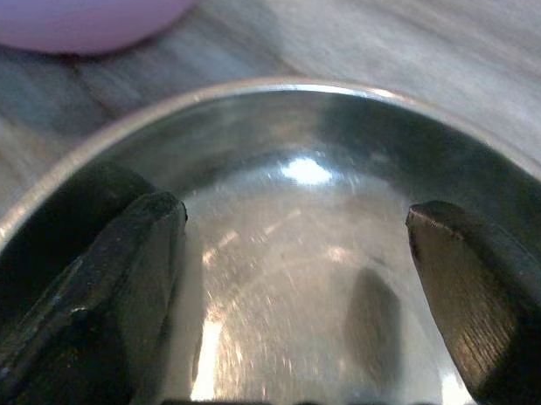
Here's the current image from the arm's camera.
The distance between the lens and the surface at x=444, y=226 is 8 cm.
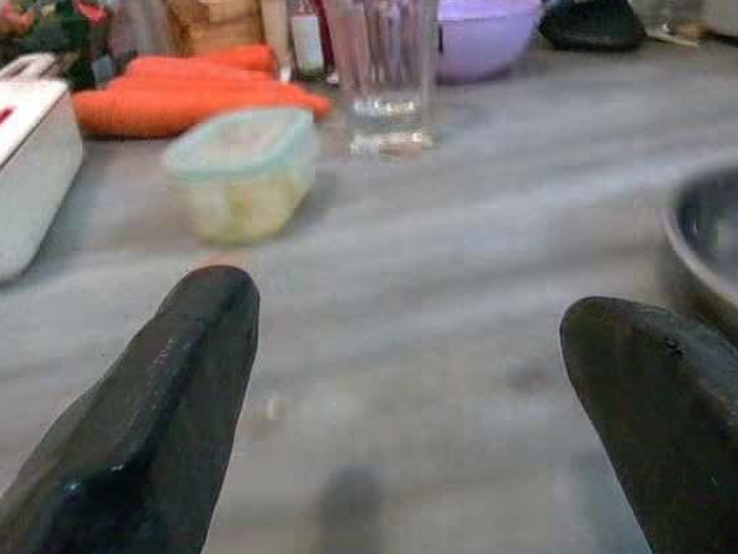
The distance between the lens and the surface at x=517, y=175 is 31 cm.
